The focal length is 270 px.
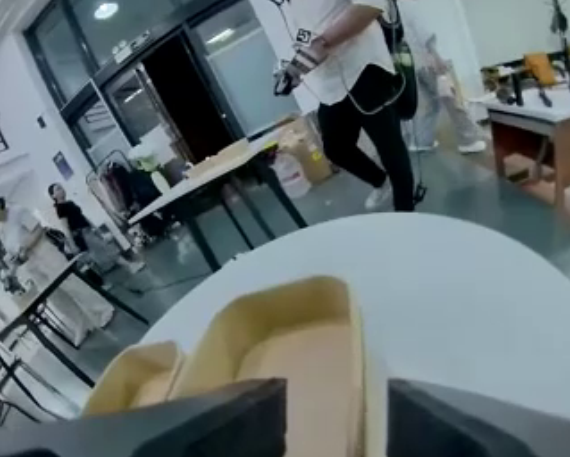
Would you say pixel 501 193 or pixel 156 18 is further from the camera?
pixel 156 18

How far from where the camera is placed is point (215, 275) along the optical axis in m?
0.422

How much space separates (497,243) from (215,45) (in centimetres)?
412.5

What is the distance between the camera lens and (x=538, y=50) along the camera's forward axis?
2.357 m

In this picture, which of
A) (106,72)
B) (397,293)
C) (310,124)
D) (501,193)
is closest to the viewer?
(397,293)

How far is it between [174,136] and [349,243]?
13.571ft

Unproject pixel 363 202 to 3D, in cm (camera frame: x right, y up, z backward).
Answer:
(59.3, 20.2, -198.8)

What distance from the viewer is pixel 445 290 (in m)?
0.201

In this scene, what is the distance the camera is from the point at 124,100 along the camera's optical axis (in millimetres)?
3652

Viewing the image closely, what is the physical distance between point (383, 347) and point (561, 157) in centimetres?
134.0

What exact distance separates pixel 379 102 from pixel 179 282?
2124 millimetres

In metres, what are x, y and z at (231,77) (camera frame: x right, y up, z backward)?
(-0.774, 2.042, -3.475)

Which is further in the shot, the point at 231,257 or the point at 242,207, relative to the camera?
the point at 242,207

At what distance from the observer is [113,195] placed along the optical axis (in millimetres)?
3711

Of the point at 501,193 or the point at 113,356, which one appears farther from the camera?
the point at 113,356

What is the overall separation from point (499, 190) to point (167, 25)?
13.809 ft

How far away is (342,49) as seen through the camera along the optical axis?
38.72 inches

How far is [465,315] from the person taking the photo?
0.171 meters

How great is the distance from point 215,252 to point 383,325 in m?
2.472

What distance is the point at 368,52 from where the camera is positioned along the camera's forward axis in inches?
38.68

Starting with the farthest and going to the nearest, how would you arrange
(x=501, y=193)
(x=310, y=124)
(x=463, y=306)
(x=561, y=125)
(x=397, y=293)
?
(x=310, y=124) > (x=501, y=193) > (x=561, y=125) > (x=397, y=293) > (x=463, y=306)

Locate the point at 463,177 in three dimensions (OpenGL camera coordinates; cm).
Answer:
(121.4, 37.2, -159.3)

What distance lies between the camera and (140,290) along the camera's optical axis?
106.67 inches
